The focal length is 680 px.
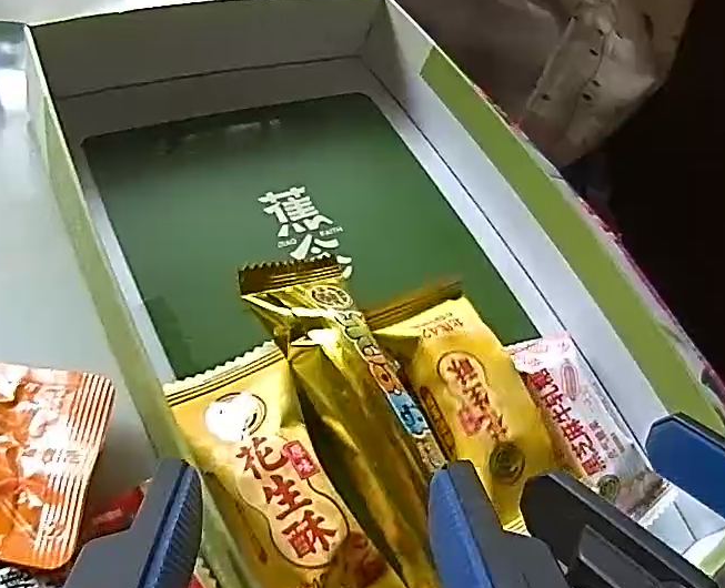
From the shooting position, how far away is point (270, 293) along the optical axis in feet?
0.609

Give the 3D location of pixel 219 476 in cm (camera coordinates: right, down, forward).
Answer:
(-3.3, 4.2, 15.1)

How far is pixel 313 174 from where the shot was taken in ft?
0.786

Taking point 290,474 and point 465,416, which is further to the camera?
point 465,416

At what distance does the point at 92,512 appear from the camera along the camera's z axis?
0.149m

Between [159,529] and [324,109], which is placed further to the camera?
[324,109]

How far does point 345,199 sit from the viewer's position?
0.237 metres

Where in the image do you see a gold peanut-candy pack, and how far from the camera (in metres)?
(288, 484), 0.153 metres

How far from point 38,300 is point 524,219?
0.541 ft

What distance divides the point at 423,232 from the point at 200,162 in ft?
0.266

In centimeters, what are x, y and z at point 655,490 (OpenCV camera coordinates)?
(9.1, 6.0, 19.2)

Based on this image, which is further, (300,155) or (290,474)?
(300,155)

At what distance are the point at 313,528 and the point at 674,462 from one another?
100mm

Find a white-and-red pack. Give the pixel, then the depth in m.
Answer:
(582, 423), 0.192 m

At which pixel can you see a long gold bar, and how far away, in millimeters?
(371, 406), 169 millimeters

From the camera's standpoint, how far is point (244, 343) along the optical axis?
7.59 inches

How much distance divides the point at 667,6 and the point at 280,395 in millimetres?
570

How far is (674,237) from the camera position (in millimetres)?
908

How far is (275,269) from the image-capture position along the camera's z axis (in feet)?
0.624

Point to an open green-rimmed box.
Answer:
[66,140]

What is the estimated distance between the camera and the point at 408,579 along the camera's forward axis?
15.7 centimetres
